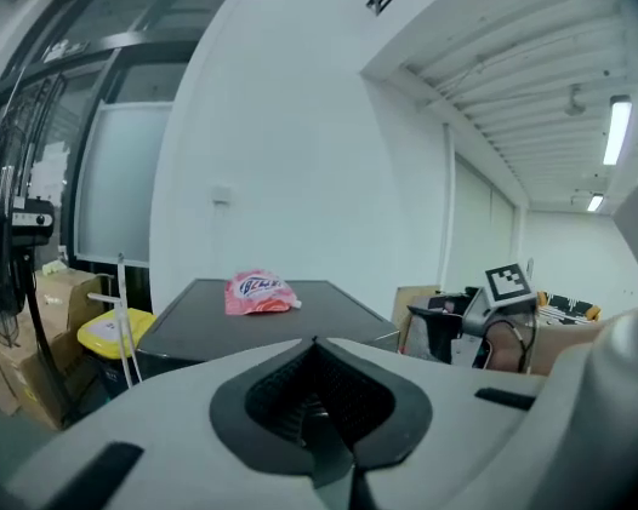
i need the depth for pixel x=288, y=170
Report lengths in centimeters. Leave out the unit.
98.0
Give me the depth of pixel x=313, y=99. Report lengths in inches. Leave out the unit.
37.6
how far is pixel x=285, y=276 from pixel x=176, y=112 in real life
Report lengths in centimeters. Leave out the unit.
115.1
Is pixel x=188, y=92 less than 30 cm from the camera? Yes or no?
No
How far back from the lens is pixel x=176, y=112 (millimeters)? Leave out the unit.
667
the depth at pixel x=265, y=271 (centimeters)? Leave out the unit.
63.2
